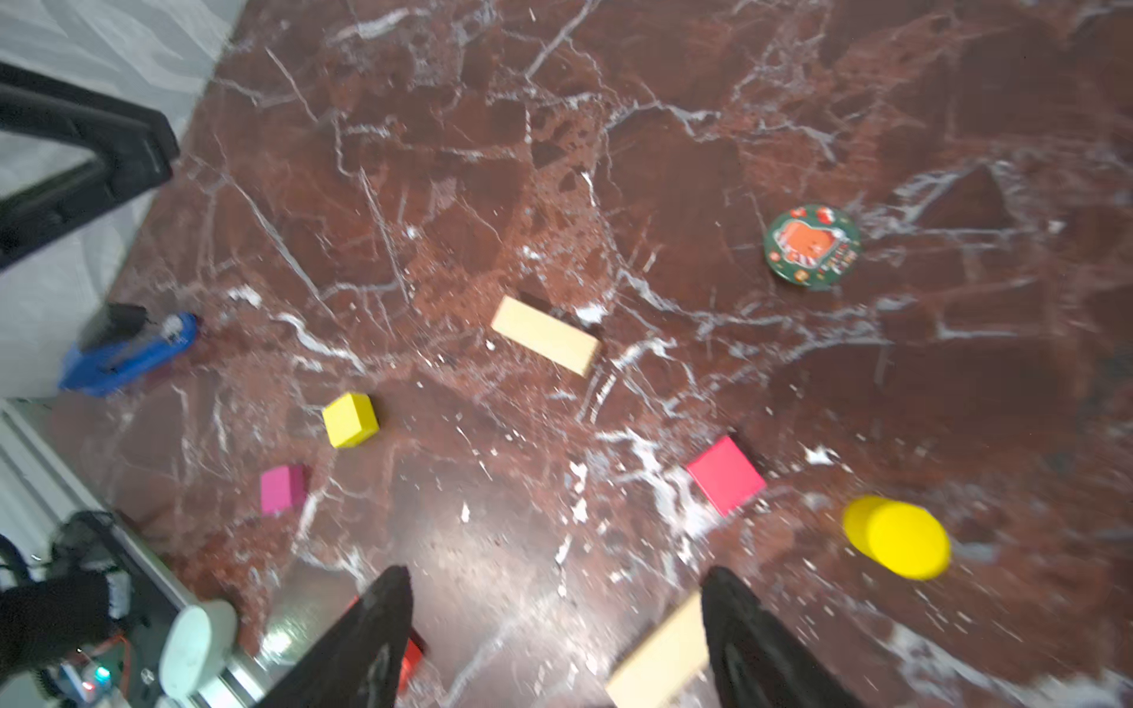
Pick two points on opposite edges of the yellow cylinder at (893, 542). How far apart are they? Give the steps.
Actual size ≈ 3.1 cm
Edges: (880, 564), (916, 505)
Size in pixels = √((916 - 880)² + (564 - 505)²) = 69 px
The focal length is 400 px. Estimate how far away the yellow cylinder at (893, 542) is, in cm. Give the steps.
Depth = focal length · actual size / size in pixels = 400 · 3.1 / 69 = 18.0 cm
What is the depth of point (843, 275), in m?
0.238
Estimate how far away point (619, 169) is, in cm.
29.4
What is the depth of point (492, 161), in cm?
32.9
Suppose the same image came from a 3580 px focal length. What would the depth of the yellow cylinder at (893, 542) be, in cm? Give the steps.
Depth = focal length · actual size / size in pixels = 3580 · 3.1 / 69 = 160.8 cm
